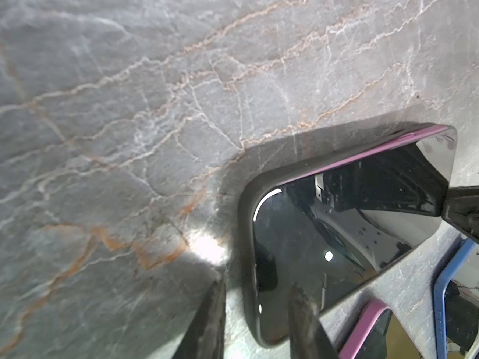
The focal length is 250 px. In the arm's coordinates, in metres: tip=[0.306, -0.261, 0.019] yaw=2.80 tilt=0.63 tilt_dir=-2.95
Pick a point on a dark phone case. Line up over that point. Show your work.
Dark phone case: pixel (247, 240)
Going straight down, the gripper lands at: (252, 292)
Gap right in the image ≈ -0.002 m
Gap up in the image ≈ 0.020 m
Image right, in the arm's axes = (cos(yaw), sin(yaw)) = (cos(2.80), sin(2.80)) = (-0.942, 0.335)
Image up, in the arm's axes = (-sin(yaw), cos(yaw)) = (-0.335, -0.942)
Move = gap right * image right + gap up * image up = -0.002 * (-0.942, 0.335) + 0.020 * (-0.335, -0.942) = (-0.005, -0.020) m
Goal = tip + move = (0.306, -0.261) + (-0.005, -0.020) = (0.301, -0.281) m
Length of the move = sqrt((-0.005)^2 + (-0.020)^2) = 0.021 m
Lined up already (within 0.02 m)? 0.021 >= 0.02, so no
